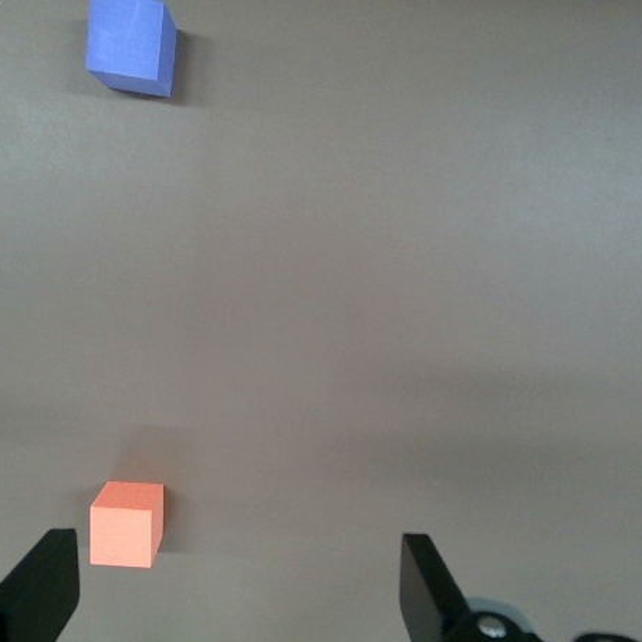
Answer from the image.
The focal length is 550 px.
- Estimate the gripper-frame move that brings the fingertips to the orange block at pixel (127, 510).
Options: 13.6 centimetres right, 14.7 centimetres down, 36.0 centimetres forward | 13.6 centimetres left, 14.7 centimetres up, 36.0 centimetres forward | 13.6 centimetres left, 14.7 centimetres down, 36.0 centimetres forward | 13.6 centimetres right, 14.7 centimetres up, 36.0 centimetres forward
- 13.6 centimetres left, 14.7 centimetres down, 36.0 centimetres forward
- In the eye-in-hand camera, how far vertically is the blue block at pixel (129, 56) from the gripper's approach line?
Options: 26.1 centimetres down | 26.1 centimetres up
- 26.1 centimetres up
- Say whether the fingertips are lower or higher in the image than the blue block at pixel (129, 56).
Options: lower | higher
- lower
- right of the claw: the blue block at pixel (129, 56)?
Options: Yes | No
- No
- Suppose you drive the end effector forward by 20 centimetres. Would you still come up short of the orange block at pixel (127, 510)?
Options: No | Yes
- Yes
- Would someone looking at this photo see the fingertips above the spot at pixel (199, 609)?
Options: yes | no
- yes
